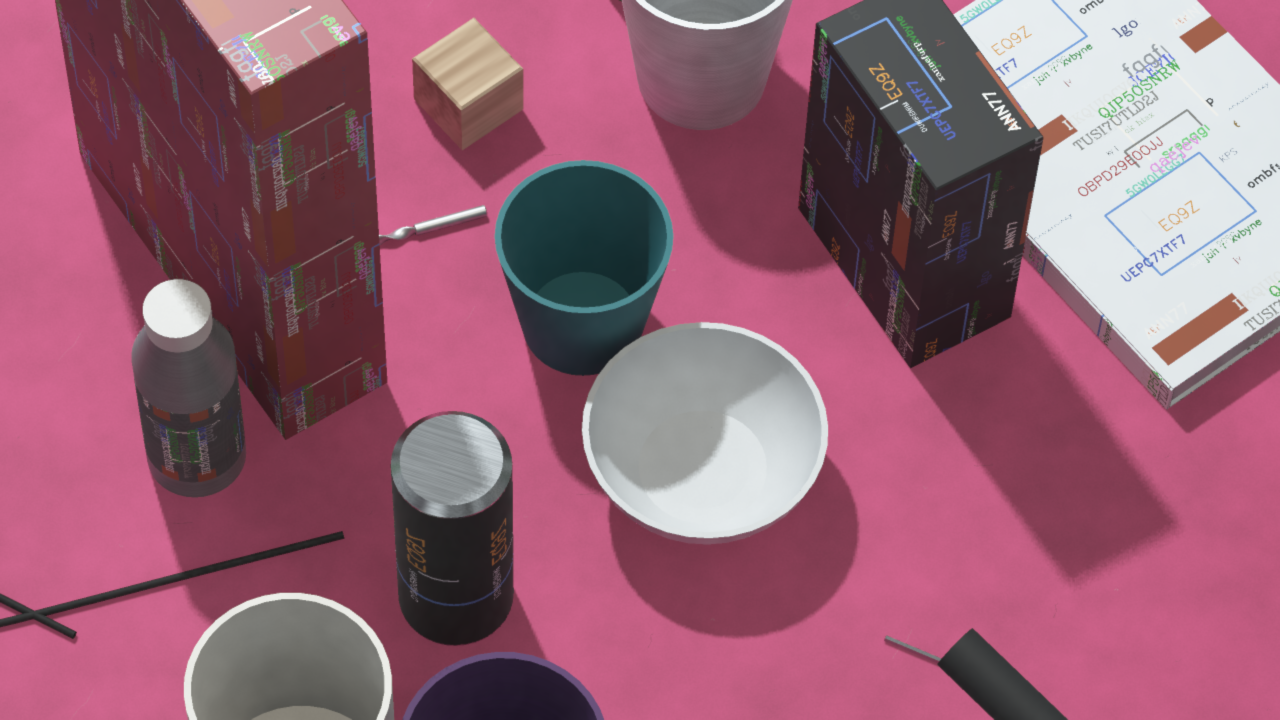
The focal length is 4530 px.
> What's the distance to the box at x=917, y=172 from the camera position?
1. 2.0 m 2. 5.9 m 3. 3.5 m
1
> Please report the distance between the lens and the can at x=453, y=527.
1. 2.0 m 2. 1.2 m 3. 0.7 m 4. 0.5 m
1
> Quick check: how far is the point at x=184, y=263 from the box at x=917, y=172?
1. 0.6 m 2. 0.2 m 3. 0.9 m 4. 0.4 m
4
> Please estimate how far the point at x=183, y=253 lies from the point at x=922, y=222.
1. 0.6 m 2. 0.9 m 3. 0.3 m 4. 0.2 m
3
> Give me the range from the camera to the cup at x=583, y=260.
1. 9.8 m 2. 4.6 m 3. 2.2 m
3
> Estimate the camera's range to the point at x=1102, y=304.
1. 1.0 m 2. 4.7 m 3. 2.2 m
3
